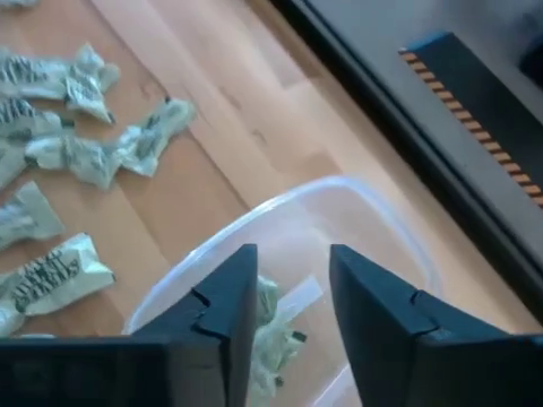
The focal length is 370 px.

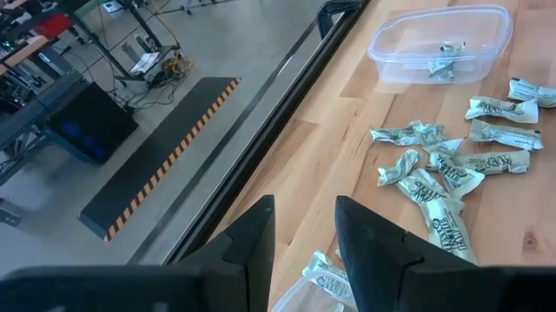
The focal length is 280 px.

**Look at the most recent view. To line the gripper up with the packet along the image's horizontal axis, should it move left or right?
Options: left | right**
right

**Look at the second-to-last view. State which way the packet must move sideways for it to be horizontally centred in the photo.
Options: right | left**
right

